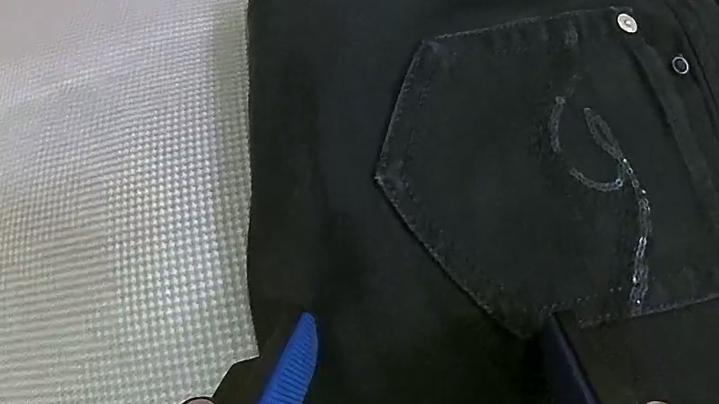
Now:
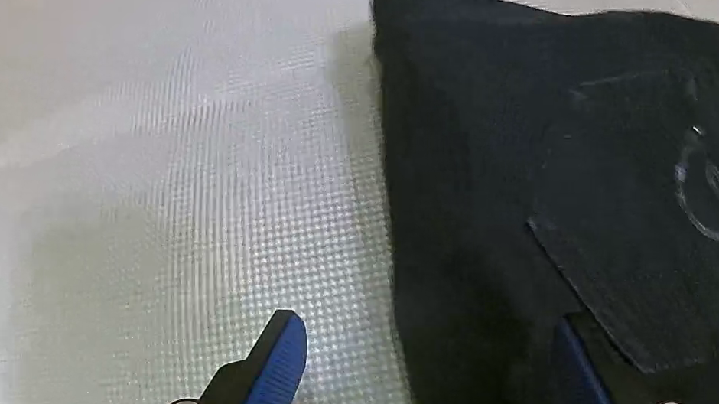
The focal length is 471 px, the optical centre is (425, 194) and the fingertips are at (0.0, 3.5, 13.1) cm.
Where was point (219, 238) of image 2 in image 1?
[91, 213]
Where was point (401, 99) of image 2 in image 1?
[262, 59]
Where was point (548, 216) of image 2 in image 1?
[398, 170]
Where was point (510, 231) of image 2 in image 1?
[361, 189]
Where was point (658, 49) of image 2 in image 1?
[540, 5]
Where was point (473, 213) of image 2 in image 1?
[324, 172]
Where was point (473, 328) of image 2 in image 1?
[327, 296]
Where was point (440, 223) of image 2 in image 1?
[292, 185]
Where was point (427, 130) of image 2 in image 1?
[284, 92]
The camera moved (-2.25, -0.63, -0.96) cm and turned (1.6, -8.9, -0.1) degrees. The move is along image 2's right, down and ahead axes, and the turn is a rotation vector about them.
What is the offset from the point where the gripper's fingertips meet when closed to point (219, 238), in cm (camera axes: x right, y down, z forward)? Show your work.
Match in image 1: (91, 213)
Lens distortion: too large to triangulate
Depth ~ 17.9 cm
Right of the camera ~ -8.4 cm
Down from the camera ~ 1.8 cm
Offset = (right, down, depth) - fingertips = (-8.4, 1.8, 17.9) - (0.0, 3.5, 13.1) = (-8.4, -1.7, 4.8) cm
Would closing now pinch that exact spot? no
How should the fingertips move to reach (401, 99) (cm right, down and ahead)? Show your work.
Match in image 1: (262, 59)
Lens distortion: too large to triangulate
Depth ~ 17.4 cm
Right of the camera = (x - centre x) * depth / focal length = (401 - 425) * 17.4 / 471 = -0.9 cm
Down from the camera = (y - centre y) * depth / focal length = (99 - 194) * 17.4 / 471 = -3.5 cm
Offset = (right, down, depth) - fingertips = (-0.9, -3.5, 17.4) - (0.0, 3.5, 13.1) = (-0.9, -7.0, 4.3) cm
Would closing now pinch that exact spot? no
